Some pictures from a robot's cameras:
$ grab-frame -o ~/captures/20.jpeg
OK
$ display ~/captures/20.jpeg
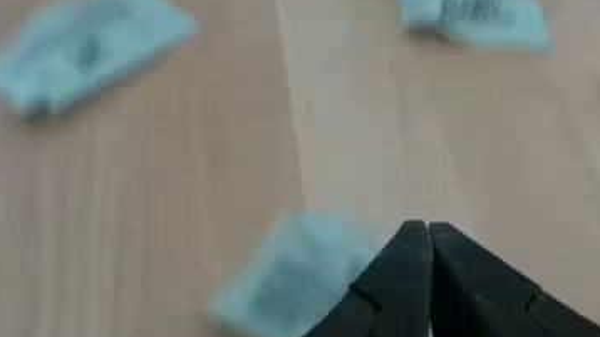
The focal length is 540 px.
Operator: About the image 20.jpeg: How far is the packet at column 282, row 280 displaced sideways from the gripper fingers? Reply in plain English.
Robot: 3.2 cm left to line up with the packet at column 282, row 280.
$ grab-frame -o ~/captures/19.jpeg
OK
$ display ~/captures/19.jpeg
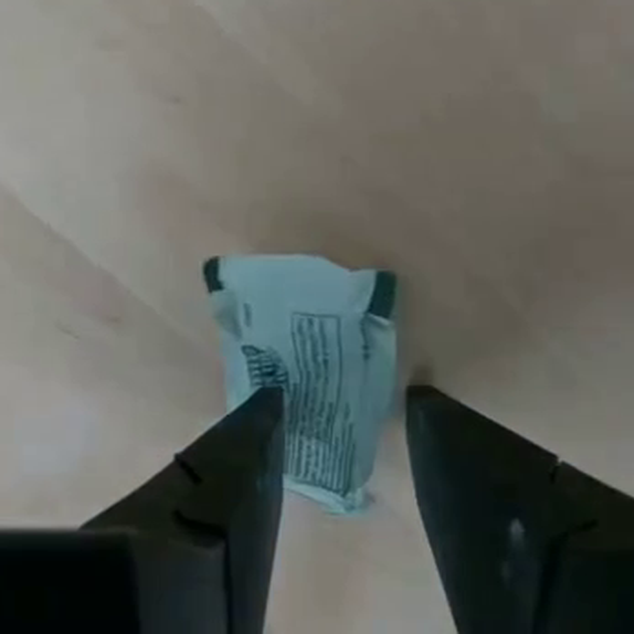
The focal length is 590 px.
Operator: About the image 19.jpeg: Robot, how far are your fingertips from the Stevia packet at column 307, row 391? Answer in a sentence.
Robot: That's about 1.3 cm.
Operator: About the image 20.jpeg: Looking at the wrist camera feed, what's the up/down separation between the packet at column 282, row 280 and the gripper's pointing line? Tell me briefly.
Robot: 2.1 cm down relative to the gripper axis.
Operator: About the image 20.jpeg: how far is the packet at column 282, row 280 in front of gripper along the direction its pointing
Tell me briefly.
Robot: Looks like 1.8 cm.
